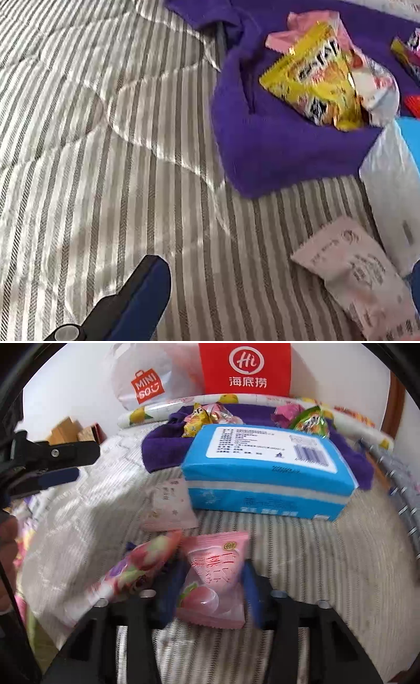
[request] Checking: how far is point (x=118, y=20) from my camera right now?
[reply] 31.4 centimetres.
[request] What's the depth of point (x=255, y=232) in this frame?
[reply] 20.5 centimetres.
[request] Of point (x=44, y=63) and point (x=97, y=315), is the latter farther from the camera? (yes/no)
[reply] No.
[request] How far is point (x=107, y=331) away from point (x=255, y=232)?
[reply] 13.8 centimetres.
